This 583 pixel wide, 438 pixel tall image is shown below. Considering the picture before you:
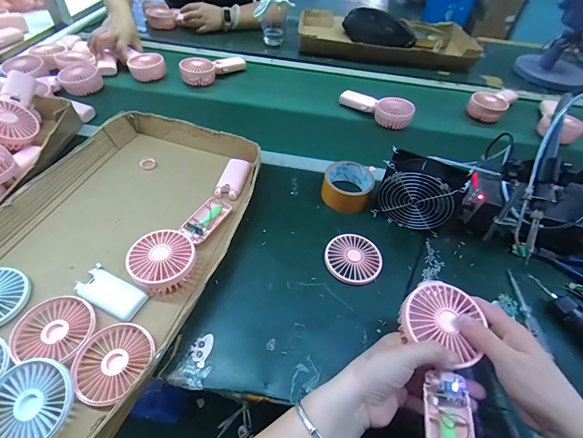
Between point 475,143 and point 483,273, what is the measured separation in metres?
0.38

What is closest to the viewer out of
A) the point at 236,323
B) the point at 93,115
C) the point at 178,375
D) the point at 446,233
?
the point at 178,375

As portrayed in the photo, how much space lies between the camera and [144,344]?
14.86 inches

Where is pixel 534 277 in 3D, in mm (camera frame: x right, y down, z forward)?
(368, 89, 466)

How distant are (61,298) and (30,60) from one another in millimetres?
662

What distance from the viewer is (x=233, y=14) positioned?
3.156 feet

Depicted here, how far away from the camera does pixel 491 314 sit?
1.103 ft

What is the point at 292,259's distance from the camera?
484 mm

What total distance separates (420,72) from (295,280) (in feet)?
2.53

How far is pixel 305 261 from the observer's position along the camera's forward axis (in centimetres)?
48.1

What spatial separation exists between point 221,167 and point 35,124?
1.144ft

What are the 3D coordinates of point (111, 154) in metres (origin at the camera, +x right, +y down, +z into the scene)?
(-0.344, -0.123, 0.589)

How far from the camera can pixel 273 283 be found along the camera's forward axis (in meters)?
0.46

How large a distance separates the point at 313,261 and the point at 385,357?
0.20 metres

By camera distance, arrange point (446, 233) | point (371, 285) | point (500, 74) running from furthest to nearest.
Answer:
point (500, 74)
point (446, 233)
point (371, 285)

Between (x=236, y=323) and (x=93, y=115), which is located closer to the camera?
(x=236, y=323)

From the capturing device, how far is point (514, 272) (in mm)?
478

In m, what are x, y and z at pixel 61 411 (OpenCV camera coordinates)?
(-0.243, 0.203, 0.326)

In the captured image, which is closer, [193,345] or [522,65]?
[193,345]

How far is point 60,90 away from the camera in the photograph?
2.337 ft

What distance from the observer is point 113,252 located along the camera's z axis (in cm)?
46.3

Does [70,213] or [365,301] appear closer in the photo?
[365,301]

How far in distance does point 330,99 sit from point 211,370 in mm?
700
